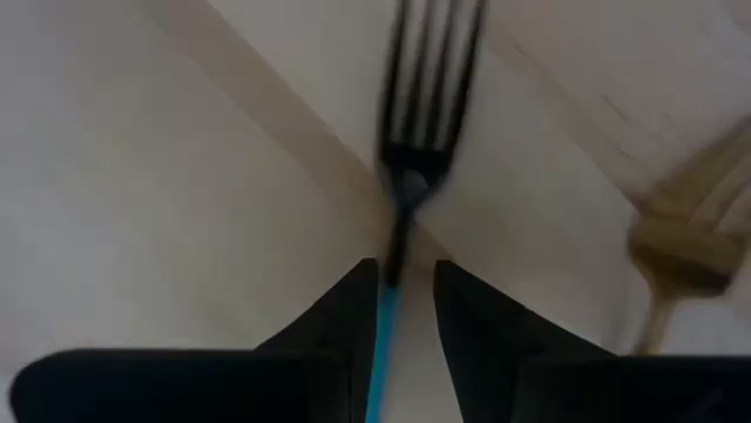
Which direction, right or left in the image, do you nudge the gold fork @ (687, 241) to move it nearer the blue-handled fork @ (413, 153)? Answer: left
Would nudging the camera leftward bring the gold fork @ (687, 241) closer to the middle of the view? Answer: no
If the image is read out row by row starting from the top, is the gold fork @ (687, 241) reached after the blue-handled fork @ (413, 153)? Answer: yes
